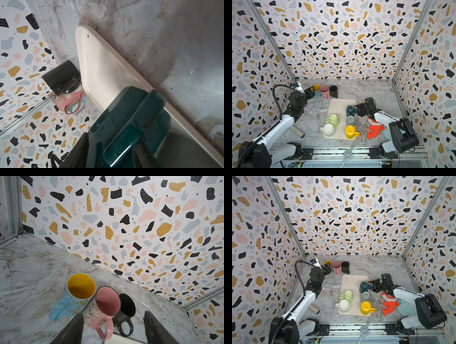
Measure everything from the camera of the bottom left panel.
From fingertips to the pink mug at (105, 306), what's the distance (cm)? Digits only.
=> 26.8
